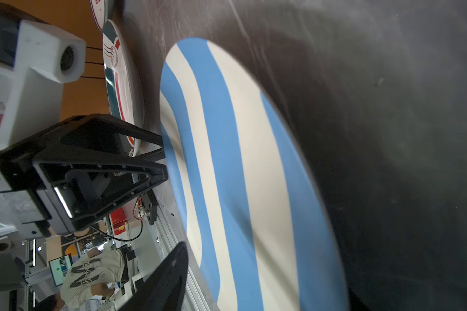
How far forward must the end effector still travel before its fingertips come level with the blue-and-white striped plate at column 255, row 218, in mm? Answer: Still 8 millimetres.
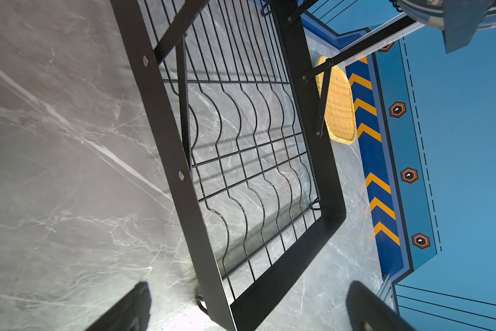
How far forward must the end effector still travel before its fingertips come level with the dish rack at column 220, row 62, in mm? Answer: Still 269 millimetres.
